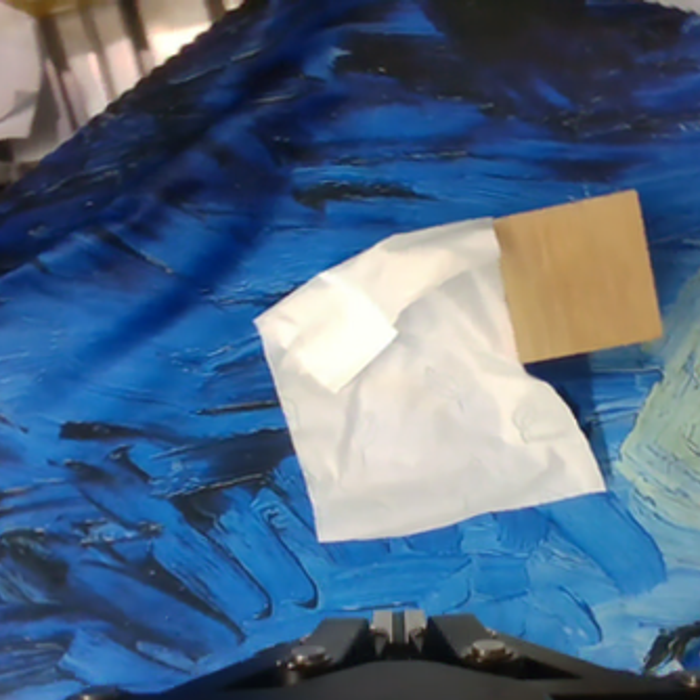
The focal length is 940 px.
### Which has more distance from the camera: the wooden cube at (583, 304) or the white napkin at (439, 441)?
The white napkin.

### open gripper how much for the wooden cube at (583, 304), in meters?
0.058 meters.

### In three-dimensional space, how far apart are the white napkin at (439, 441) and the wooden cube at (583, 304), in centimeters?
10.1 centimeters.

